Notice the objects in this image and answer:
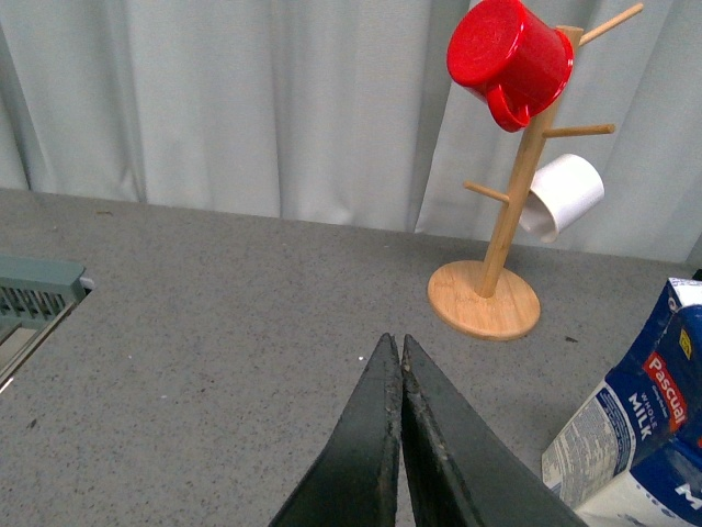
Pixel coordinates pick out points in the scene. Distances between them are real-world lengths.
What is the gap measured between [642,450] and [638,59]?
417 millimetres

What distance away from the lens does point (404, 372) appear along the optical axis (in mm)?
85

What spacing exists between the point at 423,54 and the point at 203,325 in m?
0.380

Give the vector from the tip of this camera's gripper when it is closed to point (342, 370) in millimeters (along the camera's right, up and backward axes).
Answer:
(-18, -78, -321)

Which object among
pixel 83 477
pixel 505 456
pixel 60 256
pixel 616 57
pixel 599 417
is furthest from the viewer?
pixel 60 256

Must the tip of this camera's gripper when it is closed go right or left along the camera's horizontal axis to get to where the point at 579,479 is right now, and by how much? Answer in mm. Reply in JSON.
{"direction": "right", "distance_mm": 146}

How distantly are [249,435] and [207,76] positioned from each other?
41.8 centimetres

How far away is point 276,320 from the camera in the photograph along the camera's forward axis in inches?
18.54

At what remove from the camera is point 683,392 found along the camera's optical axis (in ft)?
0.718

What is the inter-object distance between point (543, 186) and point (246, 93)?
0.362 meters

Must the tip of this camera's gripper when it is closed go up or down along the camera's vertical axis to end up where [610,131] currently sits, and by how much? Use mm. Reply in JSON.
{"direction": "up", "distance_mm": 124}

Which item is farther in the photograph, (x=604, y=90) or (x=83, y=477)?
(x=604, y=90)

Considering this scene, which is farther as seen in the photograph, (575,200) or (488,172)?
(488,172)

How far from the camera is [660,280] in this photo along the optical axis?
580 millimetres

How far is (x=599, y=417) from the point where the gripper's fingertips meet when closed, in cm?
26.1

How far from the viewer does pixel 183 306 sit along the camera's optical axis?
0.480 metres

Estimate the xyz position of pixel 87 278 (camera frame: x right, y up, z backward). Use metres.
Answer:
(-0.308, -0.009, -0.509)

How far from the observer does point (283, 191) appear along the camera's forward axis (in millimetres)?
622

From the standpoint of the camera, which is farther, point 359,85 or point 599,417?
point 359,85

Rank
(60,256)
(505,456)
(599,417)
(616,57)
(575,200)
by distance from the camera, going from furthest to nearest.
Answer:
(60,256), (616,57), (575,200), (599,417), (505,456)

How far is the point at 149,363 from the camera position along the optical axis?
413 millimetres

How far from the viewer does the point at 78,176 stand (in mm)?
635

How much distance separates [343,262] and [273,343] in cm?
16.0

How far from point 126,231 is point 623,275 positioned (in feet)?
2.214

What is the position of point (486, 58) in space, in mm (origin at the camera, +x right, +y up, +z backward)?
(96, 149, -308)

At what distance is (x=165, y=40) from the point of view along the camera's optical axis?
511 millimetres

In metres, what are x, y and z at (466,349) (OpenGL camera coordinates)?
(0.121, -0.082, -0.455)
